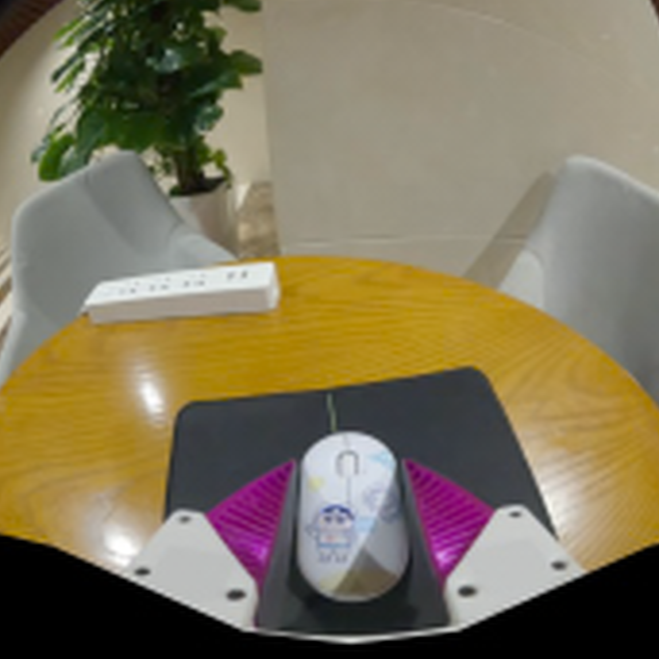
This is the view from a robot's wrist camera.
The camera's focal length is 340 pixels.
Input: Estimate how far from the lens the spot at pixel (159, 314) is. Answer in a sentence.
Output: The z-distance from the camera to the spot at pixel (159, 314) is 33 cm.
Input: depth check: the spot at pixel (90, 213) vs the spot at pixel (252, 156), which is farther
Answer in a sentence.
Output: Comparing how far the spot at pixel (90, 213) and the spot at pixel (252, 156) are from the camera, the farther is the spot at pixel (252, 156).
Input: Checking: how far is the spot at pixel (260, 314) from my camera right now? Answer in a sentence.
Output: Looking through the camera, the spot at pixel (260, 314) is about 33 cm away.
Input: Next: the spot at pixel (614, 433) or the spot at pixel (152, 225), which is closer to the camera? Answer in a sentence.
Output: Between the spot at pixel (152, 225) and the spot at pixel (614, 433), the nearer to the camera turns out to be the spot at pixel (614, 433).
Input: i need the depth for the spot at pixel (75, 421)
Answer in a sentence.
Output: From the viewpoint of this photo, the spot at pixel (75, 421) is 24 cm away.
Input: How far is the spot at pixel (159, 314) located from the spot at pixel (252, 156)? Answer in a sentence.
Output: The straight-line distance between the spot at pixel (159, 314) and the spot at pixel (252, 156) is 323 cm.
